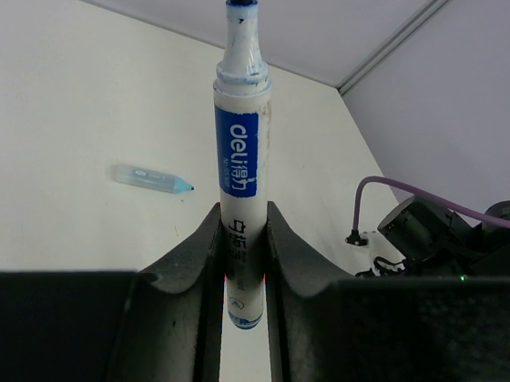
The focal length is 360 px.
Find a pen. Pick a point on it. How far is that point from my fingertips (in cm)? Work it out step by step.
Where the fingertips would meet: pixel (243, 209), depth ≈ 14.9 cm
Pen: pixel (243, 84), depth ≈ 8.8 cm
Ahead = object depth - fingertip depth = 8.8 - 14.9 = -6.1 cm
Right of the fingertips ≈ 0.1 cm
Down from the fingertips ≈ -3.8 cm
Straight-line distance = √(ahead² + right² + down²) = √((-6.1)² + 0.1² + (-3.8)²) = 7.2 cm
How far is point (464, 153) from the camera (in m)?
0.78
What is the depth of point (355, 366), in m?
0.03
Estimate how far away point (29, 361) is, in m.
0.03
